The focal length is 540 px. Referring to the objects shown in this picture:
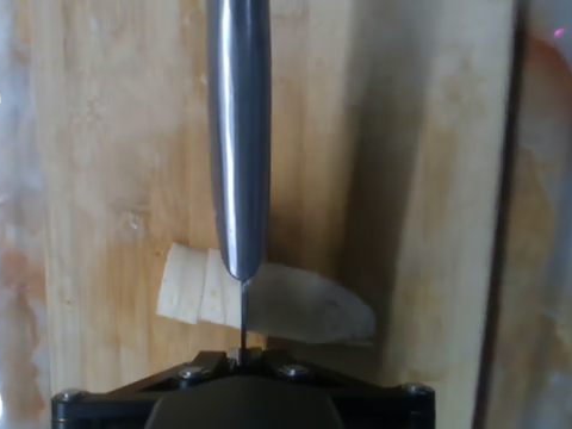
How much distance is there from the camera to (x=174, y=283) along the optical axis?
0.877ft

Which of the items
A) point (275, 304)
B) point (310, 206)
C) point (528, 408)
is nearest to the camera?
point (275, 304)

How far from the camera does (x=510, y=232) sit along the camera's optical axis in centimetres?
30.1

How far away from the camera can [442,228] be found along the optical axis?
282mm

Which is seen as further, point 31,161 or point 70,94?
point 31,161

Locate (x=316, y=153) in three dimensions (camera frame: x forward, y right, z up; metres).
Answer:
(0.273, 0.015, 0.031)

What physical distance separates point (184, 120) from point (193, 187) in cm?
3.4

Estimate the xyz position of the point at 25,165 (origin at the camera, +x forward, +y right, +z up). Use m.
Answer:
(0.288, -0.143, 0.027)

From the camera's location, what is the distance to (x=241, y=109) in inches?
5.56

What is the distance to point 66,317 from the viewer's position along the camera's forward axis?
0.290 metres

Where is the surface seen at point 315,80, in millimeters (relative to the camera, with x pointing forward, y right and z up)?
(266, 14, 66)

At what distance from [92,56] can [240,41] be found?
156mm

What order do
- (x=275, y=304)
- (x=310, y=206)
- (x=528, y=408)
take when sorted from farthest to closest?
1. (x=528, y=408)
2. (x=310, y=206)
3. (x=275, y=304)

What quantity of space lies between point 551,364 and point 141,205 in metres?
0.246

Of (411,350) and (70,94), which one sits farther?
(411,350)

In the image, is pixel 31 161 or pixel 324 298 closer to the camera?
pixel 324 298

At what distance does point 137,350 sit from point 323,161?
0.476ft

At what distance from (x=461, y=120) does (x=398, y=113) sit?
0.101 ft

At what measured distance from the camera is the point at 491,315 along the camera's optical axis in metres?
0.311

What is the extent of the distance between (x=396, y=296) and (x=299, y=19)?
0.490 ft

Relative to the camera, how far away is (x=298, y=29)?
0.262 meters

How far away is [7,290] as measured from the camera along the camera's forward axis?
0.302 meters

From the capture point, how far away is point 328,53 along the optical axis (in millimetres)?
264
